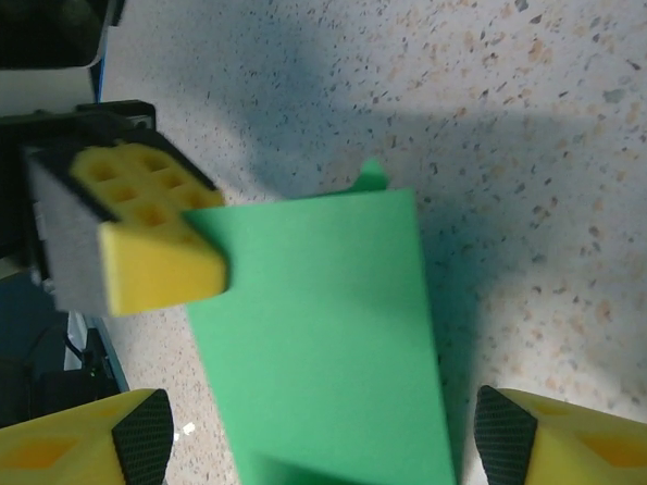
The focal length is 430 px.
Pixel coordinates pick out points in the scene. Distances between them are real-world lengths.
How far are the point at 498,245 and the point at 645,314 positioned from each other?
39 mm

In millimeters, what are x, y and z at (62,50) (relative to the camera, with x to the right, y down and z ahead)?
(-87, -64, 140)

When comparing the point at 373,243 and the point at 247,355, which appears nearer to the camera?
the point at 373,243

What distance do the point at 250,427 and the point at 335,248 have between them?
8.4 centimetres

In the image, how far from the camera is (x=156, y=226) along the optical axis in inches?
5.20

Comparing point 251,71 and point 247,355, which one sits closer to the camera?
point 247,355

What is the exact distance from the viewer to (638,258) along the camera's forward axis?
0.098 m

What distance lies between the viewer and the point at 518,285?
119 mm

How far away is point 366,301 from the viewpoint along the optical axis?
0.118 m

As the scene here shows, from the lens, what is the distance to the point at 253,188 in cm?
24.0

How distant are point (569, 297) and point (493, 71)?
0.228 feet

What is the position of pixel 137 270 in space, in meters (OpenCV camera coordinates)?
(-0.057, 0.009, 0.130)

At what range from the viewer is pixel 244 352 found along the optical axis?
14.7 cm

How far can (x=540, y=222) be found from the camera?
116 mm

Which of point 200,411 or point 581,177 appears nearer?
point 581,177

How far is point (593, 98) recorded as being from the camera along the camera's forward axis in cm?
10.7

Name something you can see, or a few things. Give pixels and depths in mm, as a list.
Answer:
- paper [326,357]: 130 mm

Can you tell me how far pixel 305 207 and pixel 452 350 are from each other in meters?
0.066
